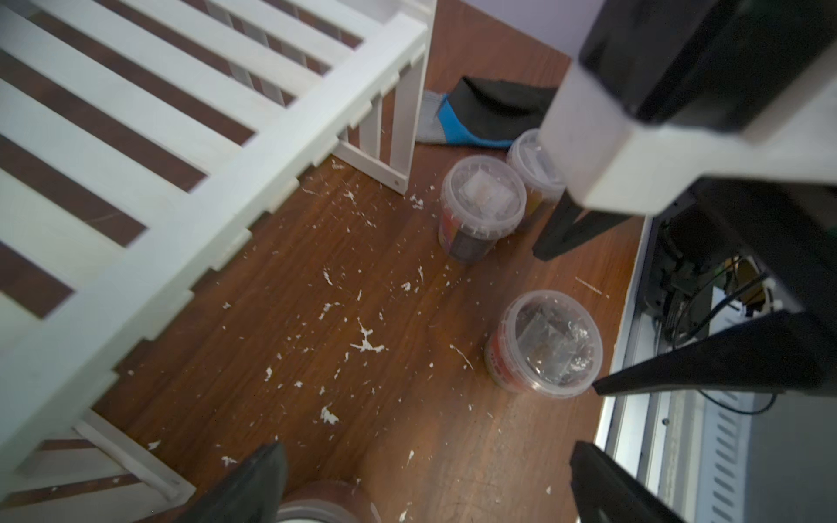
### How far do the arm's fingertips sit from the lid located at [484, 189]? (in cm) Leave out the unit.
20.5

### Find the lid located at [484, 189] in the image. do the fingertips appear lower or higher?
lower

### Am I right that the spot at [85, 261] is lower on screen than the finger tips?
no

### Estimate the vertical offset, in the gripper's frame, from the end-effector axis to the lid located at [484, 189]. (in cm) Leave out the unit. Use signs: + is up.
4.2

